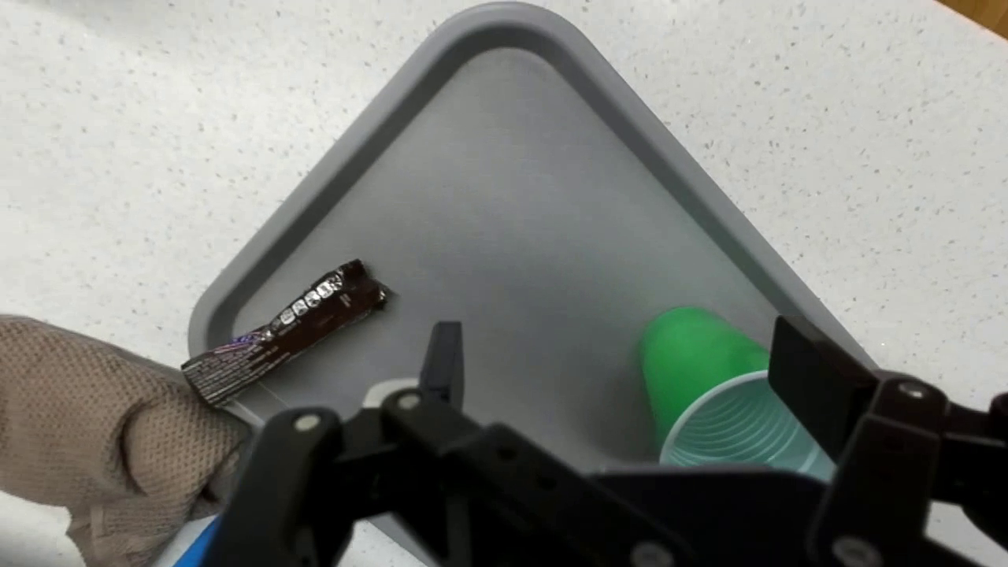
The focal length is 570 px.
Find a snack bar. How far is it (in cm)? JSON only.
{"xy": [295, 330], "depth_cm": 32.4}
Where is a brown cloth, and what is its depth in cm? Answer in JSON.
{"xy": [101, 418], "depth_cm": 31.7}
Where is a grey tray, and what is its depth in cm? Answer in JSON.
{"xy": [505, 205], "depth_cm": 33.1}
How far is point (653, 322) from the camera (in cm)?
34.7
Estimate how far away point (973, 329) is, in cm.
35.3
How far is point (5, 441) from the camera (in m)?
0.342
